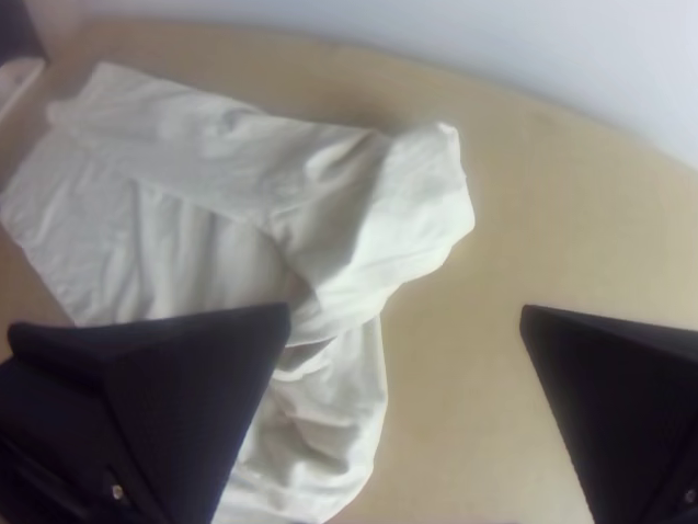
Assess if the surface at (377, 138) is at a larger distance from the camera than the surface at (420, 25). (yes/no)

no

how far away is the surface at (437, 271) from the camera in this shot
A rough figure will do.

31 cm

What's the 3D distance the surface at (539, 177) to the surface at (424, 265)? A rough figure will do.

17 cm

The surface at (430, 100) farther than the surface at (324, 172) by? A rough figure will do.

8 cm

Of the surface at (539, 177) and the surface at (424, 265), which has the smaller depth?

the surface at (424, 265)

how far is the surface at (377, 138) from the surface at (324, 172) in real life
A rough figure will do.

6 cm

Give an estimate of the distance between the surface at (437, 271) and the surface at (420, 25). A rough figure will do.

41 cm

